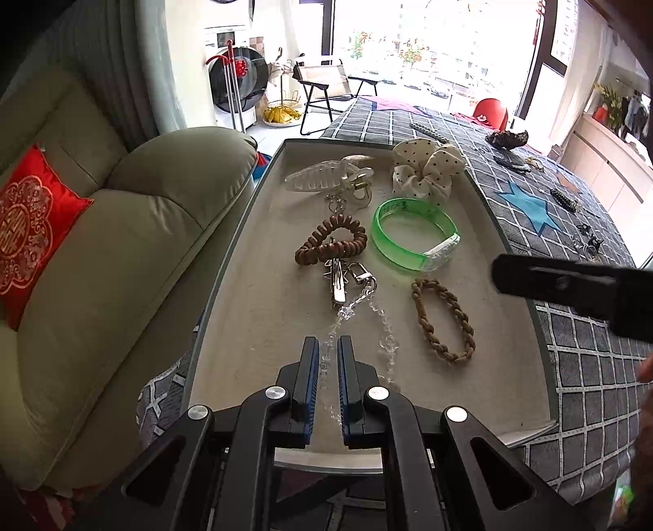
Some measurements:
**Please compute the straight-line distance between the surface at (309,83) and the sofa @ (123,253).
(1) 399.5 cm
(2) 668.7 cm
(3) 238.7 cm
(4) 142.6 cm**
4

**Depth estimate for the sofa @ (123,253), please.
(1) 7.3 cm
(2) 15.1 cm
(3) 31.2 cm**
3

**distance camera the surface at (387,242)
(1) 18.4 cm
(2) 86.8 cm
(3) 188.7 cm
(4) 39.9 cm**
1

**What is the distance between the surface at (418,351) and the surface at (379,347), measured point to point?
(1) 2.6 cm
(2) 4.2 cm**
1

**How far off is the surface at (156,189) from whoever took this picture?
(1) 81.6 cm
(2) 38.3 cm**
2

**How far is the surface at (156,189) away from the surface at (346,95)?
(1) 266.6 cm
(2) 96.5 cm
(3) 160.4 cm**
3

